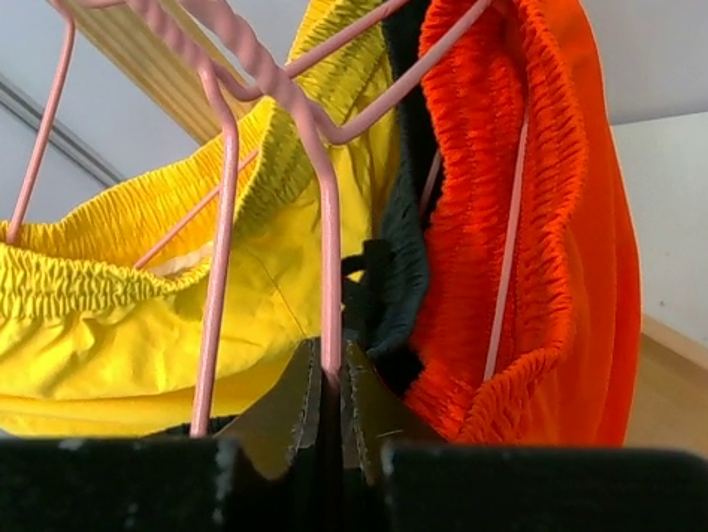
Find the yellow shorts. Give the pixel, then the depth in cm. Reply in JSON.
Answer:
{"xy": [150, 326], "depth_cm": 34.8}

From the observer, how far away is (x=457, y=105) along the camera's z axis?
21.6 cm

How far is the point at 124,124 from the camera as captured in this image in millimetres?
876

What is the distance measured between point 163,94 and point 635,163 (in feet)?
1.575

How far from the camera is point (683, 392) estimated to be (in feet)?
1.540

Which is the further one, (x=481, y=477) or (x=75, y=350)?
(x=75, y=350)

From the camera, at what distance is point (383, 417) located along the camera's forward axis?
0.321 feet

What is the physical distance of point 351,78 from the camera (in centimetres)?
31.7

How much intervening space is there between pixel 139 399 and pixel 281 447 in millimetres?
299

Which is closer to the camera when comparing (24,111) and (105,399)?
(105,399)

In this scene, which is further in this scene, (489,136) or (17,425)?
(17,425)

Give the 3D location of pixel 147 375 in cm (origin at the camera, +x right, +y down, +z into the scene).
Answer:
(-12.7, 6.7, 35.2)

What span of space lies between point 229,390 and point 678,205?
450 mm

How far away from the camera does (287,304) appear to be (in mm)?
353

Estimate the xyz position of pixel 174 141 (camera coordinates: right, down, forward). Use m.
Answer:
(-0.275, -0.190, 0.888)

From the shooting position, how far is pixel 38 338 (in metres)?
0.318

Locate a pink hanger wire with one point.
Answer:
(329, 221)

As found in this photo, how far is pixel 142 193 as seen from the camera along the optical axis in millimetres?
328

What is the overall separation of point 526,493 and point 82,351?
0.342 metres
